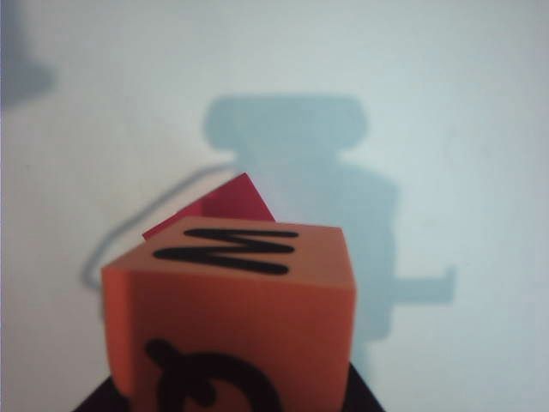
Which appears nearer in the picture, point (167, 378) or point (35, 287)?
point (167, 378)

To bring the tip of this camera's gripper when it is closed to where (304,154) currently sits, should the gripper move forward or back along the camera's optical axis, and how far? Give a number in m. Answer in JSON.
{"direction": "forward", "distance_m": 0.122}

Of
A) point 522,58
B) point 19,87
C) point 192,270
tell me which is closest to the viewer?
point 192,270

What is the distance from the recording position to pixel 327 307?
0.076 m

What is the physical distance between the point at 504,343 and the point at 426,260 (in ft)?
0.227

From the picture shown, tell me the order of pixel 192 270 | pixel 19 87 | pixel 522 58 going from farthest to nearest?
pixel 522 58, pixel 19 87, pixel 192 270

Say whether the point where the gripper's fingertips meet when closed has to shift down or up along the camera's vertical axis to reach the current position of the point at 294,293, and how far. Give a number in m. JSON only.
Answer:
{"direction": "up", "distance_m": 0.020}

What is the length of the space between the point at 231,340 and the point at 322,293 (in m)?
0.021

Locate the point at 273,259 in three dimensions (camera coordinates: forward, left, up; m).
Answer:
(0.094, 0.001, -0.013)

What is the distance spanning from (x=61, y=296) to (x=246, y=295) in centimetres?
17.6

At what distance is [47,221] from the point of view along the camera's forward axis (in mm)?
208

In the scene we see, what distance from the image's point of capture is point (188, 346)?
7.9cm

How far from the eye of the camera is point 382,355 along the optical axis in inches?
8.86

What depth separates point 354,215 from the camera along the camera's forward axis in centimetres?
22.1

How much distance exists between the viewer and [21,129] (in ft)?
0.675

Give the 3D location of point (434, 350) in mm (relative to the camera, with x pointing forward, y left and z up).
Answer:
(227, -90, -85)

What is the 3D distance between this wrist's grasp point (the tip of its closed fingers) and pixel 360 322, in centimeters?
14.2

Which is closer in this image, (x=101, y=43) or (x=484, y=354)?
(x=101, y=43)

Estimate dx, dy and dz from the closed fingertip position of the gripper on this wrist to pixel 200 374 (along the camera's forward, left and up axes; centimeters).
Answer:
(-1.6, 0.7, 0.3)

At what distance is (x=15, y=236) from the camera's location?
207mm

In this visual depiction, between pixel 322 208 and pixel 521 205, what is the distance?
0.117m

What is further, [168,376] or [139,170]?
[139,170]

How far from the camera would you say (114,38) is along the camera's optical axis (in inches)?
8.20

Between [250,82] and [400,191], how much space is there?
10.4cm

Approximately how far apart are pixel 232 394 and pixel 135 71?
0.182 metres

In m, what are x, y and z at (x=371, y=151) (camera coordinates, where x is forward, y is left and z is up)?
(0.221, -0.052, 0.030)

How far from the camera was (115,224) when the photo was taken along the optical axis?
0.692 feet
